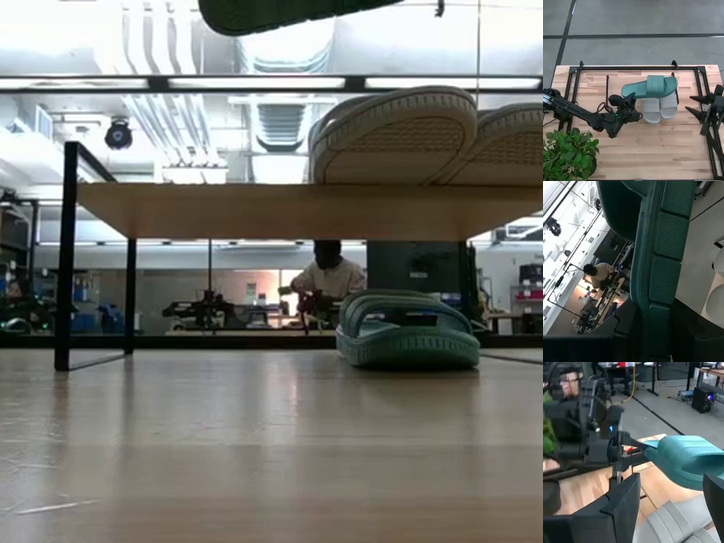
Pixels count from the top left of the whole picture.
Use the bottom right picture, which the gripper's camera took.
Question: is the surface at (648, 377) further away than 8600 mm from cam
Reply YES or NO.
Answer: NO.

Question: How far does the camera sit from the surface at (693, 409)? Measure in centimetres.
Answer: Somewhere near 370 cm.

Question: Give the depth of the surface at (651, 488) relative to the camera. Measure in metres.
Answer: Approximately 0.52 m.

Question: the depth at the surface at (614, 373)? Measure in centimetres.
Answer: Roughly 425 cm.

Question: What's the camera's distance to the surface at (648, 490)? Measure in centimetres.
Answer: Roughly 52 cm.

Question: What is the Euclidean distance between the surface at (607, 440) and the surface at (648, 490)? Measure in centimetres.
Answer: Roughly 27 cm in a straight line.

